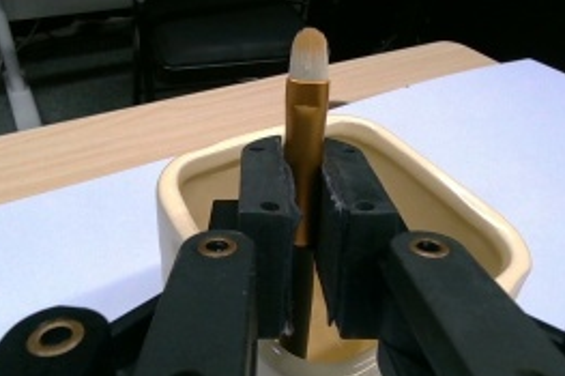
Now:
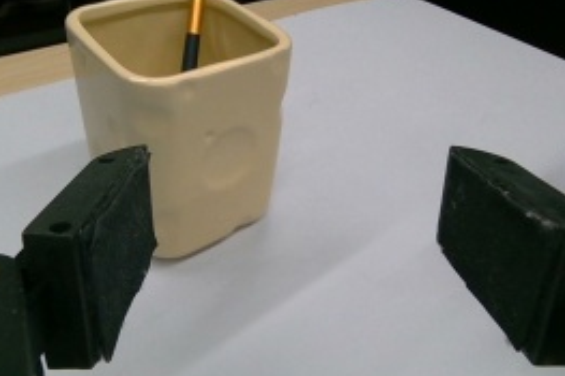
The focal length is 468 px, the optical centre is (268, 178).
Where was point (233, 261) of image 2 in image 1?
out of view
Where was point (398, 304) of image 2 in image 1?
out of view
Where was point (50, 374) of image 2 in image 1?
out of view
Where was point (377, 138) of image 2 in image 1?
[541, 287]
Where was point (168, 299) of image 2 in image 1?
out of view
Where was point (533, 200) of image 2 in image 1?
on the gripper
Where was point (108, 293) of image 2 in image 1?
on the gripper
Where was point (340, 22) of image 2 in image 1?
[461, 97]
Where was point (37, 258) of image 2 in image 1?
on the gripper
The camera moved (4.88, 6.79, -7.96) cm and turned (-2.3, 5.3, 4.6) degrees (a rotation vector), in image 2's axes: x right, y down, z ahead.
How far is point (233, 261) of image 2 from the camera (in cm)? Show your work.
In image 1: out of view, so can't triangulate
Depth ≈ 24.9 cm
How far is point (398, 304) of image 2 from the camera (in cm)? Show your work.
In image 1: out of view, so can't triangulate
Depth ≈ 23.9 cm
